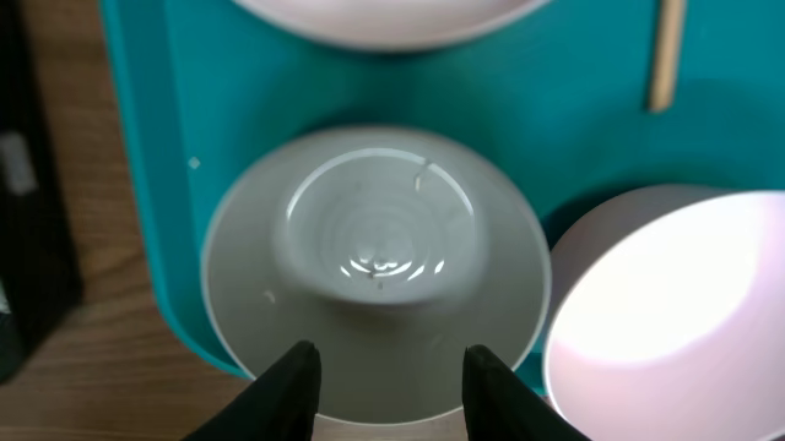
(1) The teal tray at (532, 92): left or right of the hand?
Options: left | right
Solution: right
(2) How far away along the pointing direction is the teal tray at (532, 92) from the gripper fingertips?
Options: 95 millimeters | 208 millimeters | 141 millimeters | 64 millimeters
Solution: 95 millimeters
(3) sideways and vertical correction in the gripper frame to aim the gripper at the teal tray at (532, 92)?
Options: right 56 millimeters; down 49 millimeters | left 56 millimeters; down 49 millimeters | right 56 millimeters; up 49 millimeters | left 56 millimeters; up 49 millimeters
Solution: right 56 millimeters; up 49 millimeters
